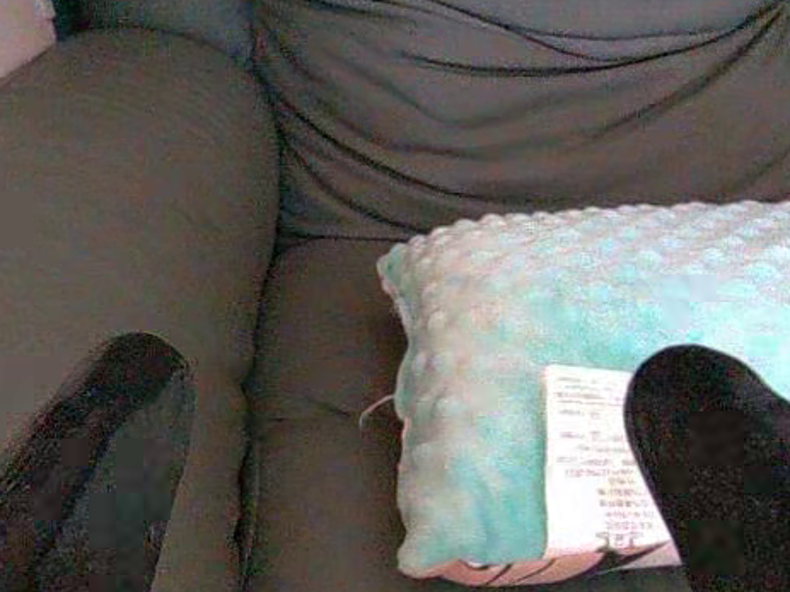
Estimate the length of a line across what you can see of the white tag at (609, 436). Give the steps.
Real span ~ 6.0 cm
Edges: (609, 370), (611, 549)
Apparent span = sqrt((611 - 609)**2 + (549 - 370)**2) = 179 px
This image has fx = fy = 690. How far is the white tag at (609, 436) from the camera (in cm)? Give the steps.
Depth = focal length * real span / apparent span = 690 * 6.0 / 179 = 23.1 cm
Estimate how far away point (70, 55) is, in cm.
45.9
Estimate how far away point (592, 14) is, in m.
0.541
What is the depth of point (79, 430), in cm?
7.4
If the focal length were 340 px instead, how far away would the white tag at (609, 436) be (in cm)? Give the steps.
Depth = focal length * real span / apparent span = 340 * 6.0 / 179 = 11.4 cm
